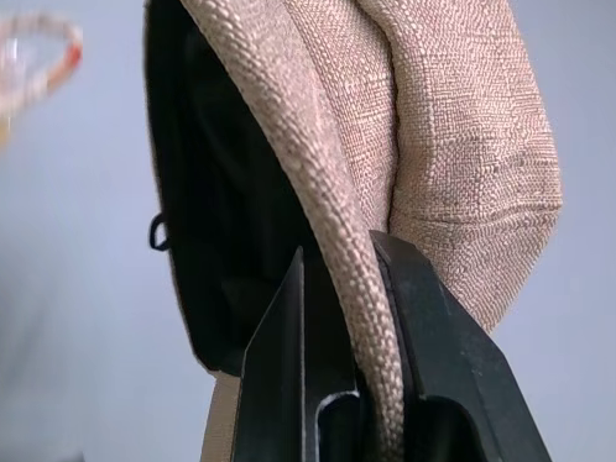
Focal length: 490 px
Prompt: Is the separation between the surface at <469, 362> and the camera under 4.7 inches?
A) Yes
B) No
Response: A)

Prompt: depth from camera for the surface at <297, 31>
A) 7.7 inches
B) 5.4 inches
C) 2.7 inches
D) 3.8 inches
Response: D)

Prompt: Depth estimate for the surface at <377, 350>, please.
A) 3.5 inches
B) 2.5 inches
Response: B)

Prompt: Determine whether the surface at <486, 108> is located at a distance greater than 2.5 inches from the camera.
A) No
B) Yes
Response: B)

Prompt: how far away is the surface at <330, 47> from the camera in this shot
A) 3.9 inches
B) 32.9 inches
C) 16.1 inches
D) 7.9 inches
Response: A)

